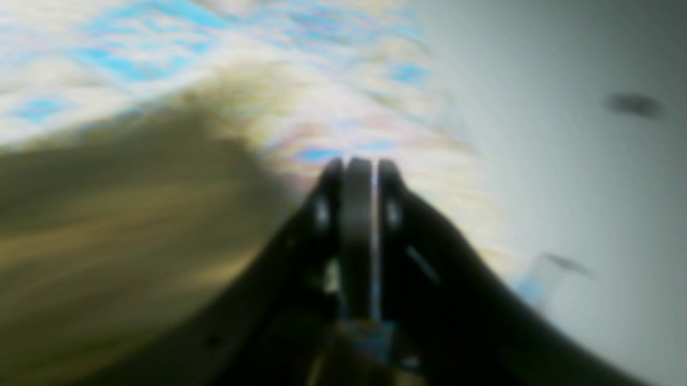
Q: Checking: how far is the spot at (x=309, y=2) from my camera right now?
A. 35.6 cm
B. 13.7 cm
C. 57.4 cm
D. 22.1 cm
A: A. 35.6 cm
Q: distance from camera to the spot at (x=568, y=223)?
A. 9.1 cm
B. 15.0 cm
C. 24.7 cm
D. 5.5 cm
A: C. 24.7 cm
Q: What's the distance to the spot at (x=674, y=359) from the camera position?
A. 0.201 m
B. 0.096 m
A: A. 0.201 m
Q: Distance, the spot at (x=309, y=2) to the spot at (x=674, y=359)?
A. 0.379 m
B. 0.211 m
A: A. 0.379 m
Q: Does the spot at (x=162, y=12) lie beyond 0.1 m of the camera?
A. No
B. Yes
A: B. Yes
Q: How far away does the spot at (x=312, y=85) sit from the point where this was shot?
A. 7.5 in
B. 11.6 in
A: B. 11.6 in
